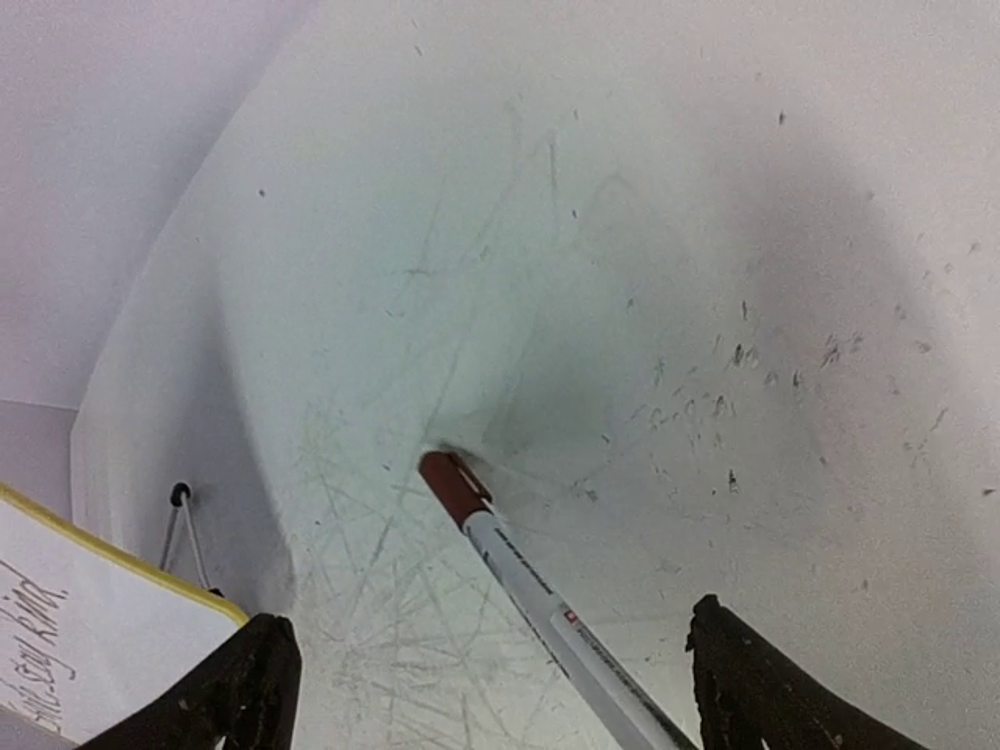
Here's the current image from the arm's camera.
[request] How far left/right, up/down and in/out from the fingertips is the whiteboard located at [102, 632]?
[reply] 0.207 m to the left, 0.127 m down and 0.070 m forward
